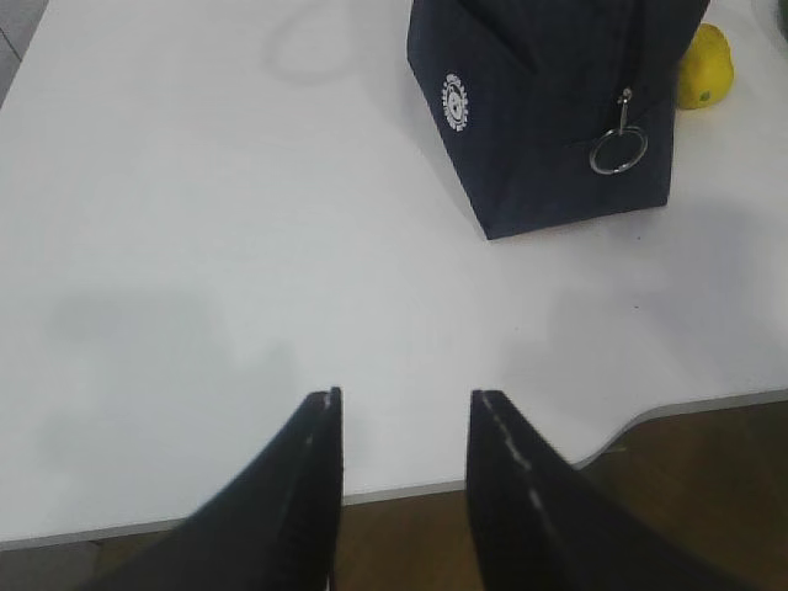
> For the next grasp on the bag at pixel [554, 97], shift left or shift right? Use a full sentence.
Relative to the end effector, the bag at pixel [554, 97] falls on the right.
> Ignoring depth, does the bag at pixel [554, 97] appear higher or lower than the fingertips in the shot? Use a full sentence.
The bag at pixel [554, 97] is higher in the shot.
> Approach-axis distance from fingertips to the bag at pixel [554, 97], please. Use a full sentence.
The gripper's remaining advance to be level with the bag at pixel [554, 97] is 0.207 m.
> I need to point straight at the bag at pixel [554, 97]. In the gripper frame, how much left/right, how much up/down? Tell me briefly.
You'd move 0.075 m to the right and 0.047 m up.
